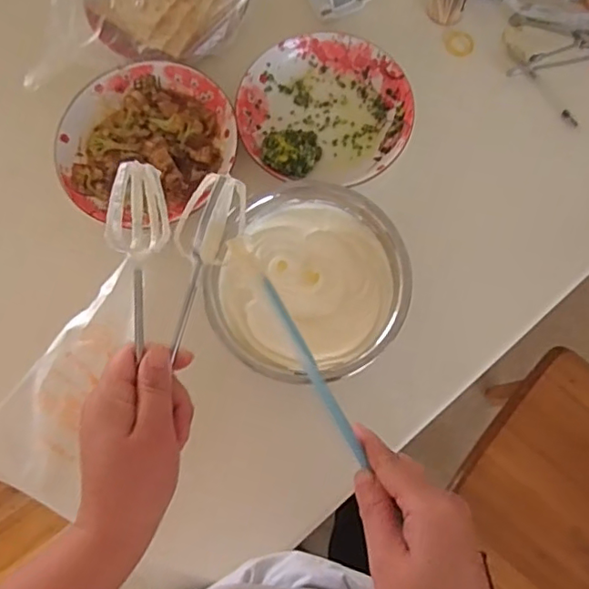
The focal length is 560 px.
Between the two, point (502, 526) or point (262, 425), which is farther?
point (502, 526)

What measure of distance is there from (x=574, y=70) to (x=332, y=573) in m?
0.602

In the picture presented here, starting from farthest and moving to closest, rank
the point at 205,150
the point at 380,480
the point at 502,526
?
the point at 502,526 → the point at 205,150 → the point at 380,480

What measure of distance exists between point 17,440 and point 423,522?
436 millimetres

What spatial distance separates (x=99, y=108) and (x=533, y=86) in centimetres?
50.7

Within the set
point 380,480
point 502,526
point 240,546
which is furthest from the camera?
point 502,526

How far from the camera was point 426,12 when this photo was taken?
0.678 m

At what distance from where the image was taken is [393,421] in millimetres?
560

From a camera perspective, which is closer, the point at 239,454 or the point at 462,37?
the point at 239,454

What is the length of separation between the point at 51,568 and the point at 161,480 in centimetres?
7.1

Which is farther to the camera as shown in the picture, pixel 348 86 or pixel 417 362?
pixel 348 86

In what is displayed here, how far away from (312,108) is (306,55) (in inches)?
2.58

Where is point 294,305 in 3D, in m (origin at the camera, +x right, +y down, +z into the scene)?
(0.000, 0.010, 0.547)

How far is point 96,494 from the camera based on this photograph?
0.333m

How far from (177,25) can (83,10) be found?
111mm

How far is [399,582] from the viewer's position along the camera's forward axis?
31.6 cm

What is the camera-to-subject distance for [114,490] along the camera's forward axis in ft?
1.088

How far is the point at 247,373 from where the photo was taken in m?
0.592

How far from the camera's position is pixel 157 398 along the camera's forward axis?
348 millimetres

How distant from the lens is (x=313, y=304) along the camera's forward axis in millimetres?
549

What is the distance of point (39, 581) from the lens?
31.7 centimetres

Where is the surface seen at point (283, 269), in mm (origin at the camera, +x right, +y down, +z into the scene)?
(-11, -26, 560)

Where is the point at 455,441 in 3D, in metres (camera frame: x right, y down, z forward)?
(0.348, 0.316, 1.225)
